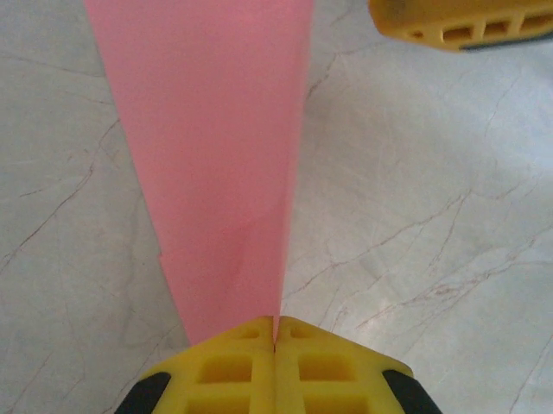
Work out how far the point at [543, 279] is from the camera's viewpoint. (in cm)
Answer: Approximately 15.3 centimetres.
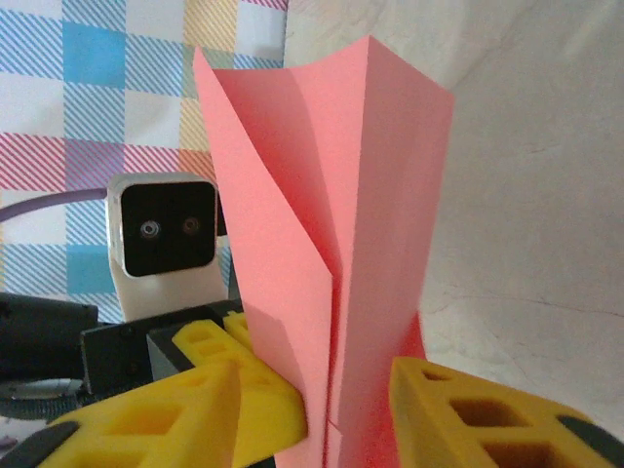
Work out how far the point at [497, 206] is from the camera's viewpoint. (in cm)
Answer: Approximately 22.7 centimetres.
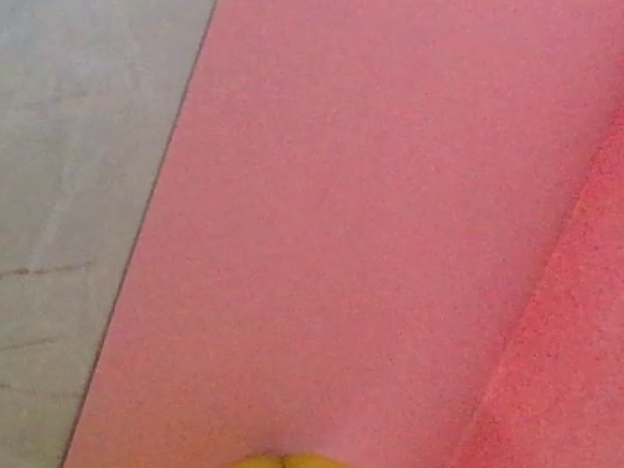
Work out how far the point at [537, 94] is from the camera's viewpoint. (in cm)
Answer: Approximately 9.5 centimetres.
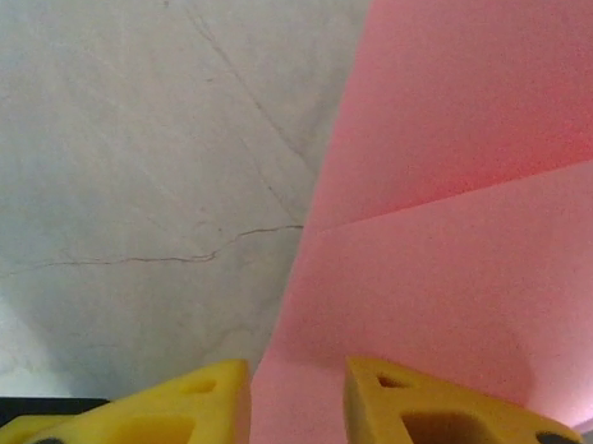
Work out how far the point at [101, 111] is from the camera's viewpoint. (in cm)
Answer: Approximately 12.4 centimetres.
